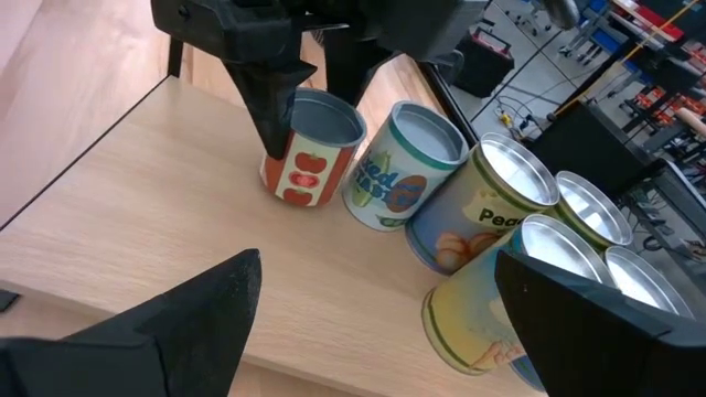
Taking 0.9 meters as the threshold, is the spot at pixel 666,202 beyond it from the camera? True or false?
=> True.
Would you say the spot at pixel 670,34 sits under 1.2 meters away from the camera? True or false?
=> False.
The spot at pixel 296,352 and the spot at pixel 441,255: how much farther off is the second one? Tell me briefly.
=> 0.079 meters farther.
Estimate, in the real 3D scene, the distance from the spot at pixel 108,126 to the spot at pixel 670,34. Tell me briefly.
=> Approximately 2.901 meters.
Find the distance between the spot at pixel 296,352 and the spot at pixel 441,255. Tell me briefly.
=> Approximately 0.135 meters.
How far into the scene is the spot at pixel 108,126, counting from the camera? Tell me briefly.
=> Approximately 0.288 meters.
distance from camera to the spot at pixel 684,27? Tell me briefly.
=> I'd say 2.024 meters.
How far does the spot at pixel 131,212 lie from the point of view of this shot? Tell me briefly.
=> Somewhere near 0.208 meters.
